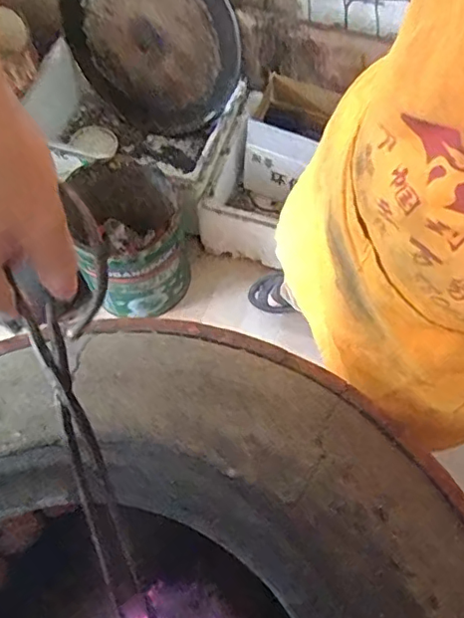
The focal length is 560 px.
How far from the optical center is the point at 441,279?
1.282 ft

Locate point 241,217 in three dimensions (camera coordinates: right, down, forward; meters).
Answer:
(0.025, -0.235, 1.455)

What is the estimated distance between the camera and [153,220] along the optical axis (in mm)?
1519

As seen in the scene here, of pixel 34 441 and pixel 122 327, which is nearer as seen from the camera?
pixel 34 441

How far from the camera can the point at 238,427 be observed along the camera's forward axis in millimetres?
490

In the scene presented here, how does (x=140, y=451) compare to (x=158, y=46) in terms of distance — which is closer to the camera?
(x=140, y=451)

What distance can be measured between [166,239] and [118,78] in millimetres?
689

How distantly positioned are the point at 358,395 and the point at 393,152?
0.961 feet

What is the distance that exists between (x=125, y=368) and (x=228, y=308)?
3.358 ft

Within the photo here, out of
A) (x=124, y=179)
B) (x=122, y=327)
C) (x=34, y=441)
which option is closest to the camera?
(x=34, y=441)

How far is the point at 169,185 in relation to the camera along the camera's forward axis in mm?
1346

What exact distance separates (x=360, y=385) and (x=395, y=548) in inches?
9.55

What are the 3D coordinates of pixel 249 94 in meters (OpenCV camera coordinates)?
(0.049, -0.600, 1.592)

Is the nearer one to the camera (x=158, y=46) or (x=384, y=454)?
(x=384, y=454)

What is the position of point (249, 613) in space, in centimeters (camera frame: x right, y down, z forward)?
(2.8, 49.3, 89.6)

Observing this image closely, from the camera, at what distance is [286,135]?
1480 mm

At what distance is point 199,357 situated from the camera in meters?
0.553

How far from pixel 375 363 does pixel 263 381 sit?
14.7 cm

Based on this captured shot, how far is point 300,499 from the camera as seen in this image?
0.458 meters

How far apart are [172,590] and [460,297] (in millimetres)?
748

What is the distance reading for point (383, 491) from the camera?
1.584 feet

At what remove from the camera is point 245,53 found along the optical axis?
1573mm

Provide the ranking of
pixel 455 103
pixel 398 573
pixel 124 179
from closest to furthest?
pixel 455 103 → pixel 398 573 → pixel 124 179
